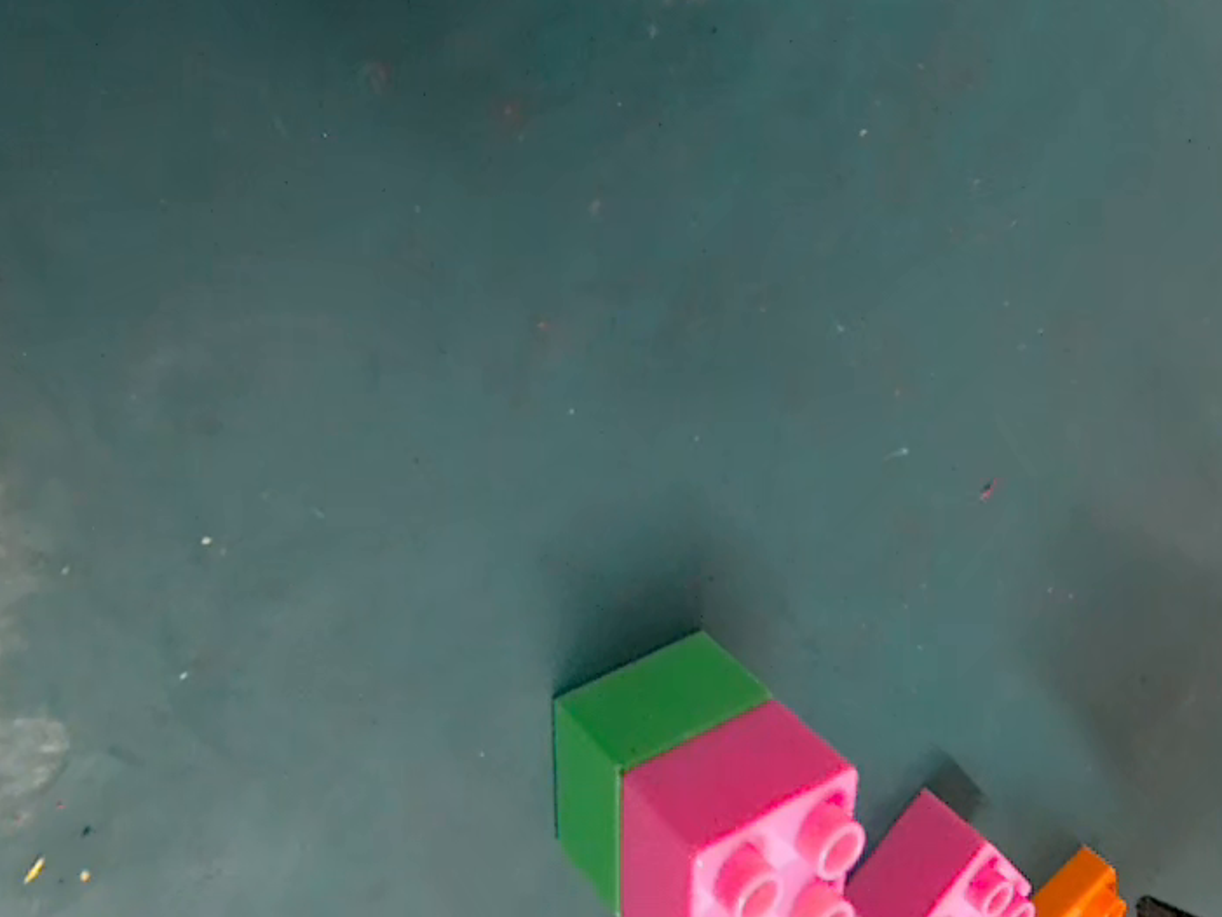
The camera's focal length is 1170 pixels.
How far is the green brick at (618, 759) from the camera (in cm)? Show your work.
True size: about 4.2 cm
Endpoints: (560, 841), (707, 637)
Size in the image = sqrt((707 - 560)^2 + (841 - 637)^2) = 251 px
Depth = focal length * true size / size in the image = 1170 * 4.2 / 251 = 19.6 cm
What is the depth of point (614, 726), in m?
0.190
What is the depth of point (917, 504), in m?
0.229
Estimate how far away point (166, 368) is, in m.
0.142
